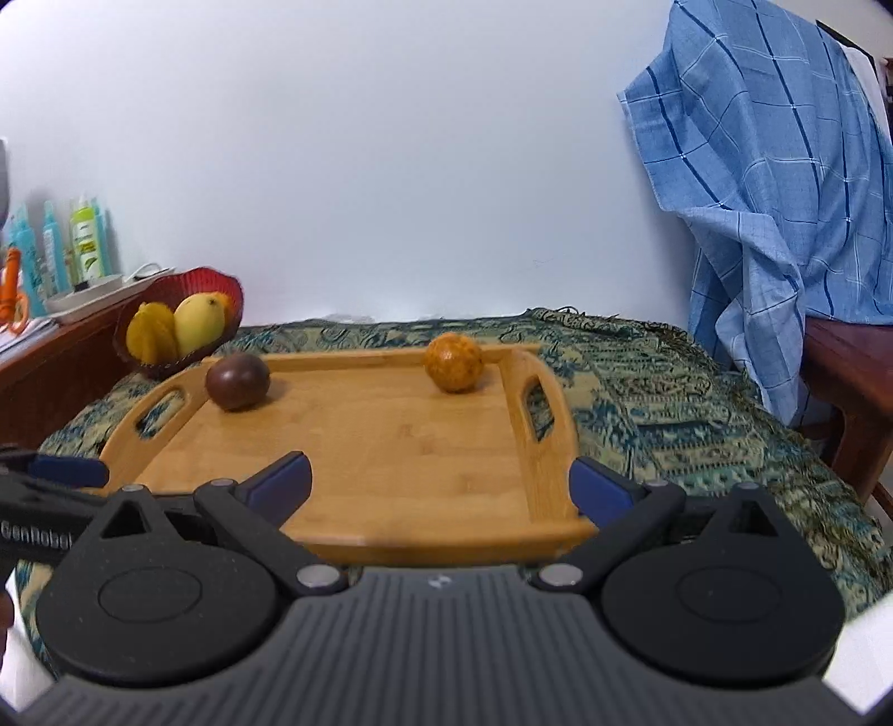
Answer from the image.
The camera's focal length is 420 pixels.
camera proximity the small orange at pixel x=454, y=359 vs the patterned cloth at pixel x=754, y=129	small orange
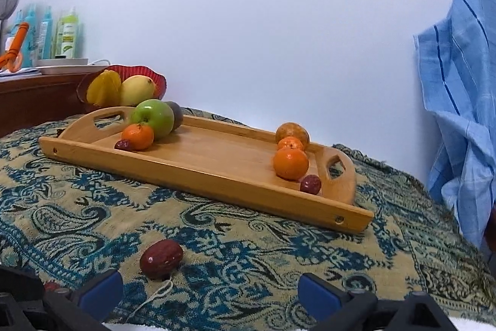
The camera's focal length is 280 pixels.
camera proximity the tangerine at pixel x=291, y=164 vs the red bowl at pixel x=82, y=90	tangerine
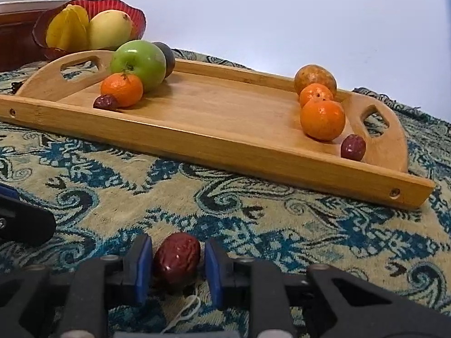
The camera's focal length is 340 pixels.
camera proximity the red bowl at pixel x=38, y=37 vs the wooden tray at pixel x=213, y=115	wooden tray
